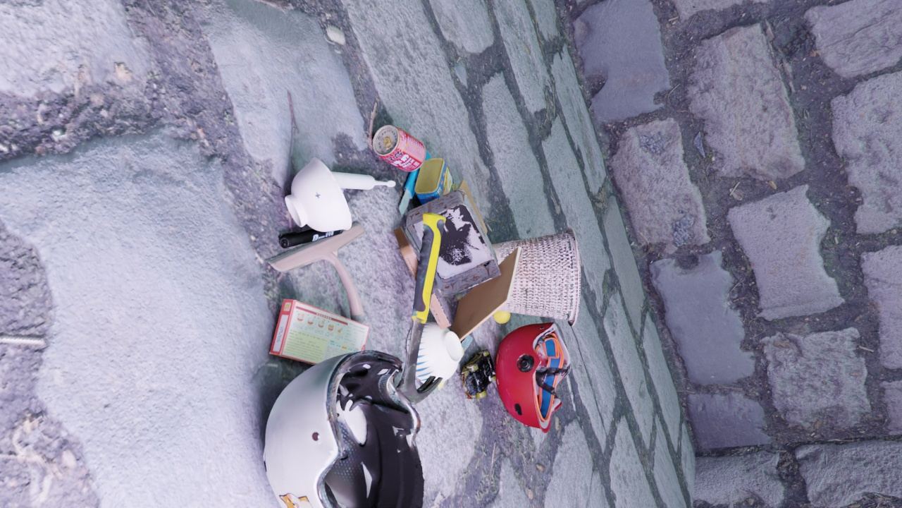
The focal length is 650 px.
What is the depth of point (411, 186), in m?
1.30
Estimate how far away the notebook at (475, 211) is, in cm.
141.3
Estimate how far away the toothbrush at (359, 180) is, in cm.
112.5
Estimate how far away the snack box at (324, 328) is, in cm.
92.6
